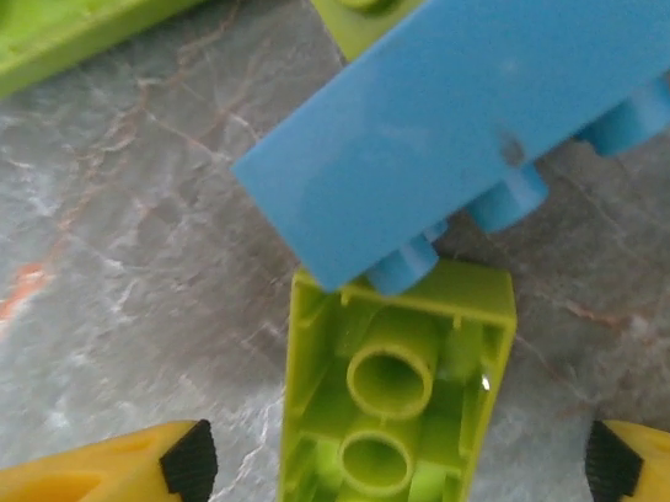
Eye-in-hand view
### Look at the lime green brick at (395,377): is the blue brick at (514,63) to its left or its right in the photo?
right

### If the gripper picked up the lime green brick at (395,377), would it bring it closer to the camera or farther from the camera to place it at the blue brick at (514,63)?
closer

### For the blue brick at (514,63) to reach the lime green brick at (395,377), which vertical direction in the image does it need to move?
down

